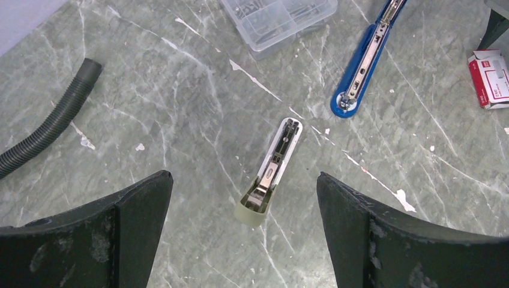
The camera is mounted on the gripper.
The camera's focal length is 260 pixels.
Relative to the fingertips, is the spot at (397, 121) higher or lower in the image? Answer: higher
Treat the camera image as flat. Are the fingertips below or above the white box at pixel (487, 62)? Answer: below
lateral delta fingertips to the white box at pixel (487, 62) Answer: 12.8 inches to the right
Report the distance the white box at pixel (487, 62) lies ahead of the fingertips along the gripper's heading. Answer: about 9.3 inches
